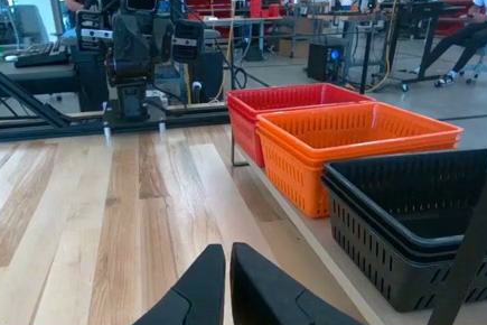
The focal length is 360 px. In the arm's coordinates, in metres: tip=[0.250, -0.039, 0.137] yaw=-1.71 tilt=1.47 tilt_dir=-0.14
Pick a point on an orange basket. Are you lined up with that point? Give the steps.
Orange basket: at (320, 139)
Going straight down, the gripper lands: below the picture
Offset right in the picture ≈ 0.141 m
Offset up in the picture ≈ 0.329 m
Picture right, in the arm's axes = (cos(yaw), sin(yaw)) = (cos(-1.71), sin(-1.71)) = (-0.139, -0.990)
Picture up, in the arm's axes = (-sin(yaw), cos(yaw)) = (0.990, -0.139)
Move = offset right × picture right + offset up × picture up = 0.141 × (-0.139, -0.990) + 0.329 × (0.990, -0.139) = (0.306, -0.185) m
Target = tip + move = (0.250, -0.039) + (0.306, -0.185) = (0.556, -0.224) m
Length of the move = √(0.306² + (-0.185)²) = 0.358 m
Lined up (within 0.02 m)? 0.358 ≥ 0.02, so no
